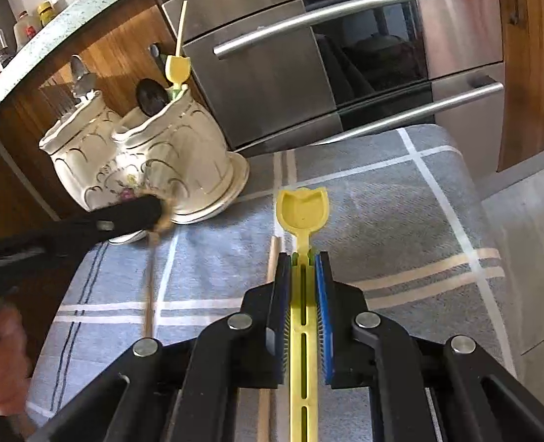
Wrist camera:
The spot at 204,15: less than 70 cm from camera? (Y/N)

Y

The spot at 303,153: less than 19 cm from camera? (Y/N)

N

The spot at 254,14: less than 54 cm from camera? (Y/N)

Y

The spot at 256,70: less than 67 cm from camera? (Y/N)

Y

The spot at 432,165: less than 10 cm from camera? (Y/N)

N

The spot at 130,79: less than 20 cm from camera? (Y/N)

N

